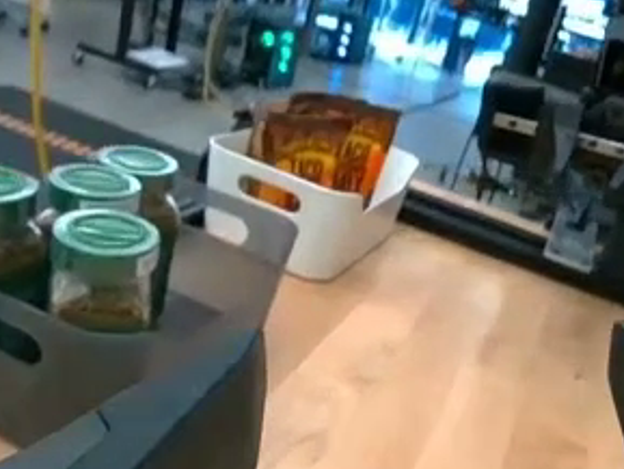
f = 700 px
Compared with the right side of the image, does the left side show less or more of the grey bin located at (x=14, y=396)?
more
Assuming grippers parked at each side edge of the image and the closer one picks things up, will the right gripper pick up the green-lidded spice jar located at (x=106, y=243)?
no
